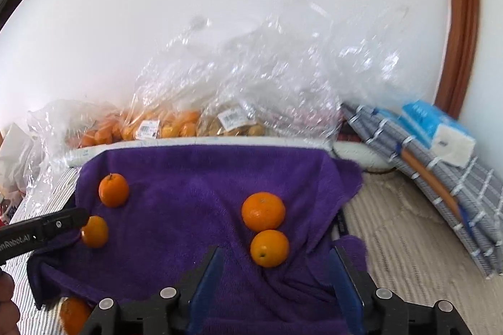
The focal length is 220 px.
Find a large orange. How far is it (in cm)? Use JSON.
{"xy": [262, 209], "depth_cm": 19.9}
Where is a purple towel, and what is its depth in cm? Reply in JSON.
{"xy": [188, 194], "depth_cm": 24.1}
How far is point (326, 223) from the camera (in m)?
0.195
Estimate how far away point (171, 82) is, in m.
0.334
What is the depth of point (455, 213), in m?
0.193
